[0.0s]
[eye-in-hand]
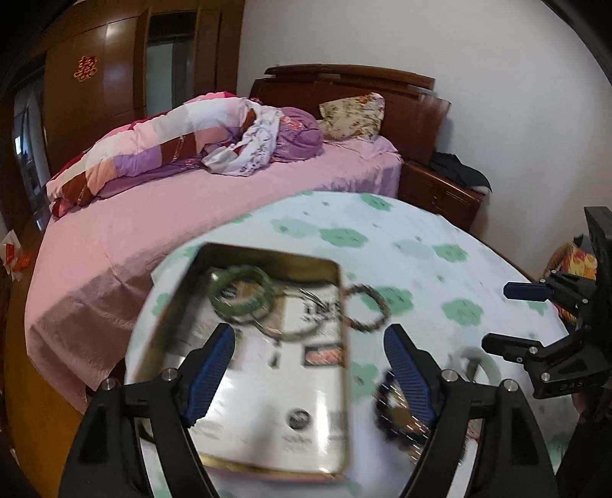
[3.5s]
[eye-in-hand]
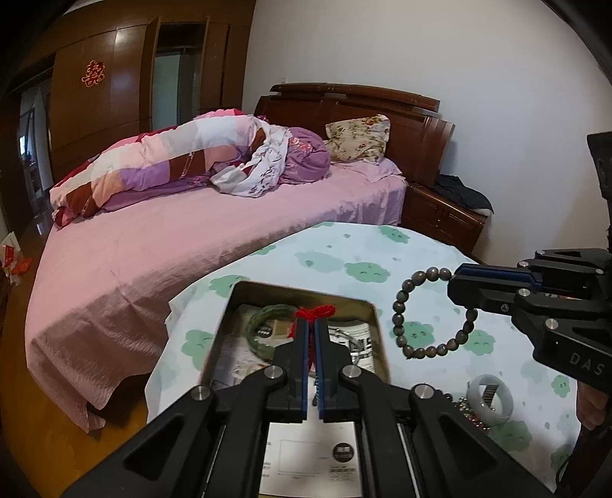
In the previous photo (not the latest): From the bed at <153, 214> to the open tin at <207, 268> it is 54.1 centimeters.
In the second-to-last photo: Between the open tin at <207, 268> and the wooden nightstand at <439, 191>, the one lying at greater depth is the wooden nightstand.
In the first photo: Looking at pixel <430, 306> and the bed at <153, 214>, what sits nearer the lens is pixel <430, 306>.
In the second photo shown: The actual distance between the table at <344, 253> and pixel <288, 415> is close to 31.0 centimeters.
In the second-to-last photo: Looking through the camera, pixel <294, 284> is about 25.6 centimeters away.
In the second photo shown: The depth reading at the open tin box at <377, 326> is 21.3 centimeters.
